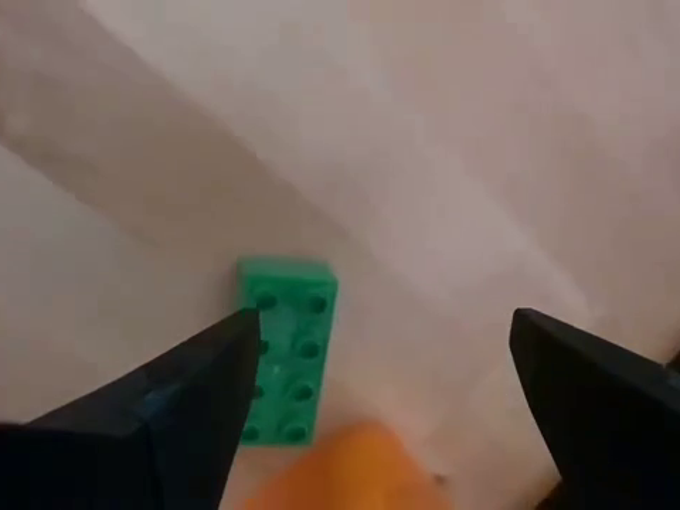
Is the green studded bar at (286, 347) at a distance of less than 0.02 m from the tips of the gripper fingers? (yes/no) No.
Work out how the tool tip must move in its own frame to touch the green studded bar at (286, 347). 0.030 m left, 0.026 m down and 0.035 m forward.
